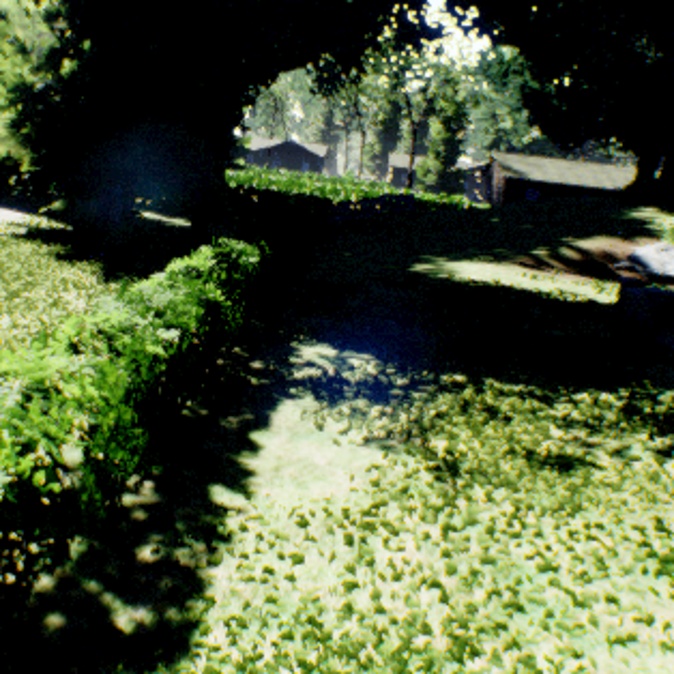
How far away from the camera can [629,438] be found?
10003 mm

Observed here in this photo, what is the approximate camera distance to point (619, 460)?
933 centimetres

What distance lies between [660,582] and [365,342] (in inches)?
360

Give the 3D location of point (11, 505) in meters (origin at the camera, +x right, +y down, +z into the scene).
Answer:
(-2.18, 1.12, 4.46)

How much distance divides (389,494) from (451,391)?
4037 millimetres

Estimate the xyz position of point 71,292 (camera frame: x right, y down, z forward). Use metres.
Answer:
(-6.47, -1.08, 15.94)

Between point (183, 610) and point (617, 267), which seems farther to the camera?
point (617, 267)

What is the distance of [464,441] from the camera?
9429mm

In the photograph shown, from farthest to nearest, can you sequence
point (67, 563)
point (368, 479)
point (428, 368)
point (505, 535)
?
point (428, 368)
point (368, 479)
point (505, 535)
point (67, 563)

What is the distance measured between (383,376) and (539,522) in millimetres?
5416

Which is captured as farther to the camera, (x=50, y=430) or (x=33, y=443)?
(x=50, y=430)

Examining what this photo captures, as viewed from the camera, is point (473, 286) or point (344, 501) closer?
point (344, 501)

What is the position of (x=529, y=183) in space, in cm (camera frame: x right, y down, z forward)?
(1742, -1457, 6598)

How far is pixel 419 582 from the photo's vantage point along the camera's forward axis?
6288 millimetres

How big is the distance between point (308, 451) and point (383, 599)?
3.18 m

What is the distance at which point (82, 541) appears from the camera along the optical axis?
620 cm

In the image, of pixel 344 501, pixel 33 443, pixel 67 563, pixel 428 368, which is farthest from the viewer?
pixel 428 368

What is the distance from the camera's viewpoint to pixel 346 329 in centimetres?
1634

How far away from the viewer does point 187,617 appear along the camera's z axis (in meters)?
5.64

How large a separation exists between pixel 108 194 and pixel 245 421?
19.7 metres

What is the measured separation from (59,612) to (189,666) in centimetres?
122

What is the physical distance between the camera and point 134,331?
755 centimetres

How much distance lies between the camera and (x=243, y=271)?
43.7 ft
